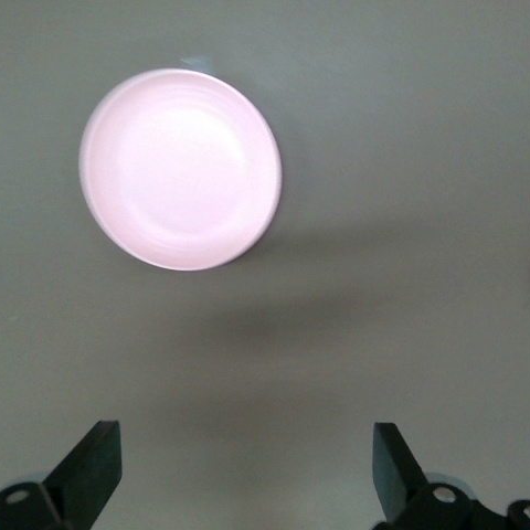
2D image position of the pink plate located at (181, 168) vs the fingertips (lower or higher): higher
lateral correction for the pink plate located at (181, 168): left
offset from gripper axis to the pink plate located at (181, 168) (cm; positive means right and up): -8.8, 14.3
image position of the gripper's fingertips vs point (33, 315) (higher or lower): lower
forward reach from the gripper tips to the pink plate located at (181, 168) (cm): 29.4
